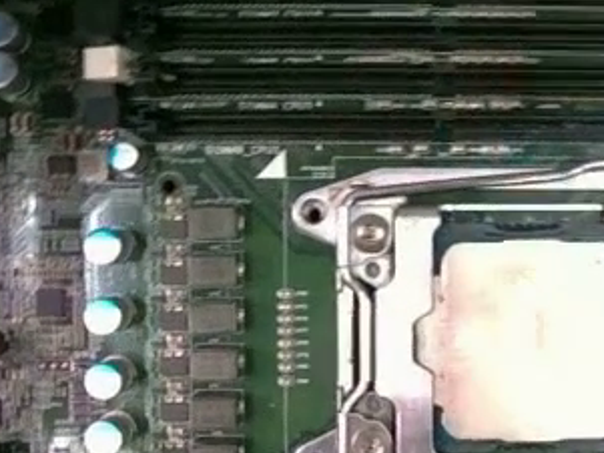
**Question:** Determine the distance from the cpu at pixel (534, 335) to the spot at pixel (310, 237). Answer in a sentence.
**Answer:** The 3D distance between the cpu at pixel (534, 335) and the spot at pixel (310, 237) comes to 5.4 centimeters.

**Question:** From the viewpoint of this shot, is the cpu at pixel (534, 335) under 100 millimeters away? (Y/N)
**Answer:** N

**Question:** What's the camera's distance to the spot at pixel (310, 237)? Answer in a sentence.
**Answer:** In camera coordinates, the spot at pixel (310, 237) has a depth of 18.1 centimeters.

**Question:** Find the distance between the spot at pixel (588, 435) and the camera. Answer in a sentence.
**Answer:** Along the camera's viewing axis, the spot at pixel (588, 435) is 16.7 centimeters out.

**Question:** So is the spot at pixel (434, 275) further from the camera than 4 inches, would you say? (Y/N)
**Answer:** Y

